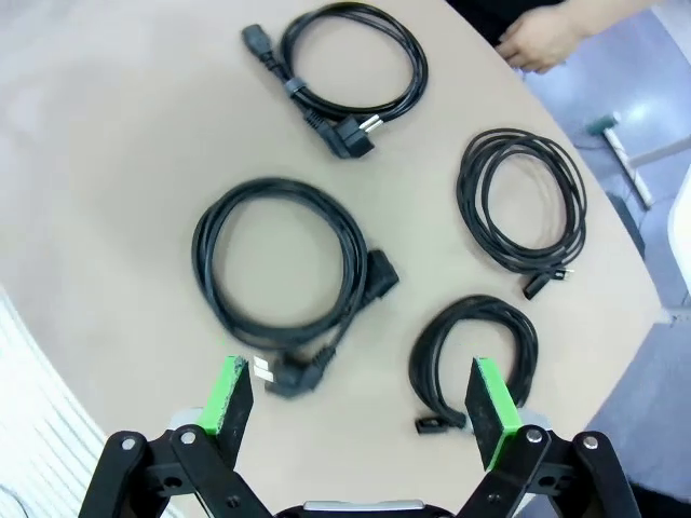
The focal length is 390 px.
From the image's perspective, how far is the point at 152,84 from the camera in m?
0.329

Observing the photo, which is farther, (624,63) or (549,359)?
(624,63)

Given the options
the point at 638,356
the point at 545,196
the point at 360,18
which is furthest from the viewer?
the point at 638,356

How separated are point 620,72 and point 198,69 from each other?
219.5cm

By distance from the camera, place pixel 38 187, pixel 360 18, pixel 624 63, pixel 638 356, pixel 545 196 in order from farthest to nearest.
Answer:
pixel 624 63
pixel 638 356
pixel 545 196
pixel 360 18
pixel 38 187

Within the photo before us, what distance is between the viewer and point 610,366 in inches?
15.72

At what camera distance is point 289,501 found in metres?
0.332

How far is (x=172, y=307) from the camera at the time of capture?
1.066ft

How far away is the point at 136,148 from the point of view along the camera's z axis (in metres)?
0.324

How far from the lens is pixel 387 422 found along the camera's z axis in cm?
35.1

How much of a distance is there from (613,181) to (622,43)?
99.9cm

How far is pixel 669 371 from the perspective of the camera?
1.346 metres

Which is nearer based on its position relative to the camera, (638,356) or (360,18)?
(360,18)

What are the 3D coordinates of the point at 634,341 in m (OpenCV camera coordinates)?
(0.377, 0.095, 0.409)

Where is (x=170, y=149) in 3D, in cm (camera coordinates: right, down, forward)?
(-16.6, -11.3, 33.0)

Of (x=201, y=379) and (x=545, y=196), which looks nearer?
(x=201, y=379)

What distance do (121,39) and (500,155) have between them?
1.399 feet

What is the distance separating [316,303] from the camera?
1.134 feet

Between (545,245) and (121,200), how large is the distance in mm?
435

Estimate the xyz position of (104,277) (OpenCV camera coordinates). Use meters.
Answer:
(-0.225, 0.008, 0.315)

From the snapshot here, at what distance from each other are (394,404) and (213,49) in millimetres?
397

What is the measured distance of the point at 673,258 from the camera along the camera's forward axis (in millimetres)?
1480

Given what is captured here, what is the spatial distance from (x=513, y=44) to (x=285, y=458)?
0.600m
